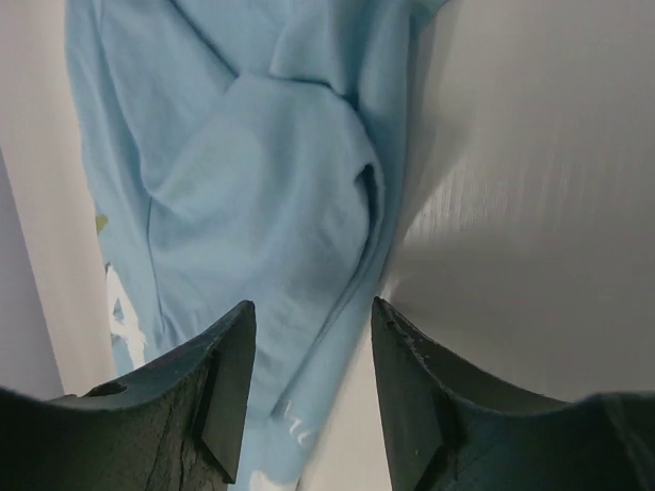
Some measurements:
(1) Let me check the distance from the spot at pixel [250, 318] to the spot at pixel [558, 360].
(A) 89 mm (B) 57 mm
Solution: A
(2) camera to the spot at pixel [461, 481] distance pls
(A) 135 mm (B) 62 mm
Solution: B
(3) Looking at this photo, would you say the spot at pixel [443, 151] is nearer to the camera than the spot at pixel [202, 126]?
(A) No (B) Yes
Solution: B
